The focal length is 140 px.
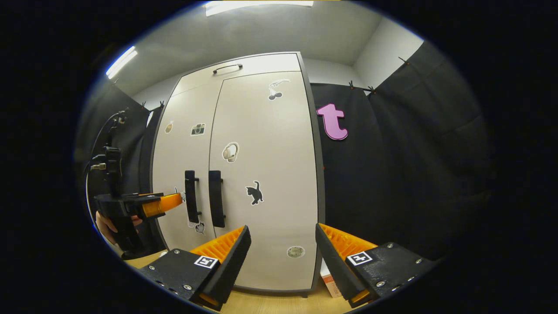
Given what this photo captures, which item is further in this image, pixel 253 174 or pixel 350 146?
pixel 350 146

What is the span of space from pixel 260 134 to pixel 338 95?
31.66 inches

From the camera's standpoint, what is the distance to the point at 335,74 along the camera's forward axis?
1.226 metres

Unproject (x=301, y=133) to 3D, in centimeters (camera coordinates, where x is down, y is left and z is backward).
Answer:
(-6.9, -5.0, -30.6)

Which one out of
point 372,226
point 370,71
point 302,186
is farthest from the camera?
point 370,71

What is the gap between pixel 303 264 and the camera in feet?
0.843

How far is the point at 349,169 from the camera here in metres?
0.716

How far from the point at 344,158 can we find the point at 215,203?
0.699 meters

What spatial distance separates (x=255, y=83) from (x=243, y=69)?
0.358ft

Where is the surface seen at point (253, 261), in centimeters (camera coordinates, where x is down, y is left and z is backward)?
(30.0, 7.0, -26.6)

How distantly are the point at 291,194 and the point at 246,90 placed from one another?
1.110 feet

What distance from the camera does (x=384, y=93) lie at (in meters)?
0.628

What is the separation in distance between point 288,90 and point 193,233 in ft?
1.744

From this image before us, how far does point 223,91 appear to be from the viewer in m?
0.351

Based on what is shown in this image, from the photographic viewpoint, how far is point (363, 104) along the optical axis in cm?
75.8

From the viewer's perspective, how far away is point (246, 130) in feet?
1.043

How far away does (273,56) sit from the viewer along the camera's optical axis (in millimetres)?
378

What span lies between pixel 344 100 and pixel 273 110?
2.404ft

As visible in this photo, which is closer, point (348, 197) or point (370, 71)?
point (348, 197)

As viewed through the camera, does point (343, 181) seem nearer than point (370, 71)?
Yes

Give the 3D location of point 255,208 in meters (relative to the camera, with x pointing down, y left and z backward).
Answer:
(0.119, 0.054, -0.286)

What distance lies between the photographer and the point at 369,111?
0.739 m

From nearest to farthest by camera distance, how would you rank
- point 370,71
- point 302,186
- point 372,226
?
point 302,186
point 372,226
point 370,71
